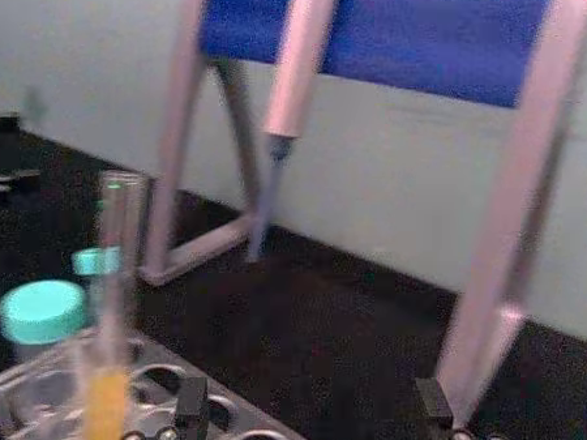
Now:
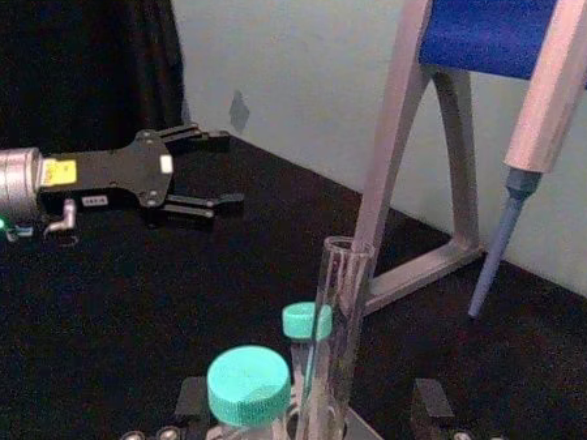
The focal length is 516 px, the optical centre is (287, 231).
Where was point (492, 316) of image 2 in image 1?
[276, 274]
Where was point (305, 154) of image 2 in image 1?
[105, 149]
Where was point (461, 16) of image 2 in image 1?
[228, 13]
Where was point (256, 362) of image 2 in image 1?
[51, 292]
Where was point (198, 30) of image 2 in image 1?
out of view
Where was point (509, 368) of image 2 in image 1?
[289, 311]
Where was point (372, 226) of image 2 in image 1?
[166, 199]
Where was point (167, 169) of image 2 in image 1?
out of view
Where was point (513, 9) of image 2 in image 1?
[267, 9]
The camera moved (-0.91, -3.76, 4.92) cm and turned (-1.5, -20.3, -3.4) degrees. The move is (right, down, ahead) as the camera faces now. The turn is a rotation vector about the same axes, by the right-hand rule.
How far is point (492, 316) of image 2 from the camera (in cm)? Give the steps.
Same point in image 1: (276, 274)
Lens distortion: small
Corrected for the turn = (276, 274) rotated by (1.5, 20.3, 3.4) degrees = (463, 267)
Parallax in y = 267 − 316 = -49 px
Pixels from centre = 267 − 231 = 36 px
Depth = (focal length × move down − pixels from centre × move ahead) / parallax = (516 × (-3.76) − 36 × 4.92) / (-49) = (-1940.16 − 177.12) / (-49) = -2117.28 / (-49) = 43.2 cm
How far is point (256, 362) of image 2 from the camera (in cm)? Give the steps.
Same point in image 1: (51, 292)
Lens distortion: small
Corrected for the turn = (51, 292) rotated by (1.5, 20.3, 3.4) degrees = (246, 266)
Parallax in y = 266 − 362 = -96 px
Pixels from centre = 266 − 231 = 35 px
Depth = (focal length × move down − pixels from centre × move ahead) / parallax = (516 × (-3.76) − 35 × 4.92) / (-96) = (-1940.16 − 172.2) / (-96) = -2112.36 / (-96) = 22.0 cm
